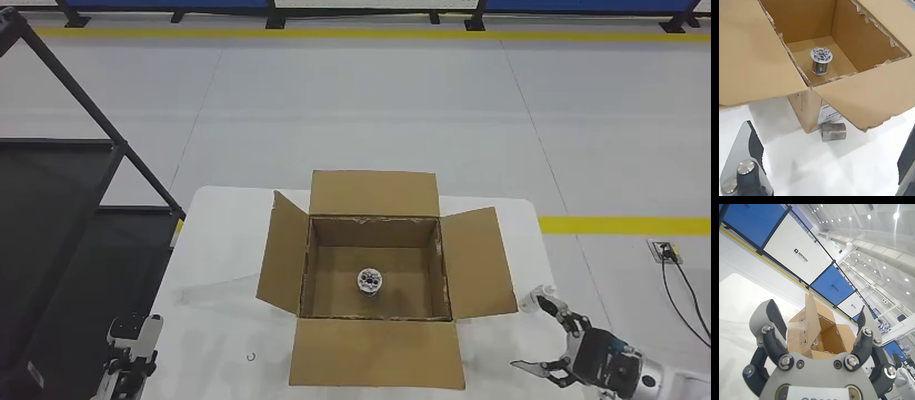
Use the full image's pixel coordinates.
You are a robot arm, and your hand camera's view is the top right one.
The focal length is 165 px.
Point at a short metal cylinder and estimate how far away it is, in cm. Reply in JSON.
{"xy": [833, 132], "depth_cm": 35.4}
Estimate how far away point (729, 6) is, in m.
0.286
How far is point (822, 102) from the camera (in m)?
0.298
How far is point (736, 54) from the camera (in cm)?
22.4
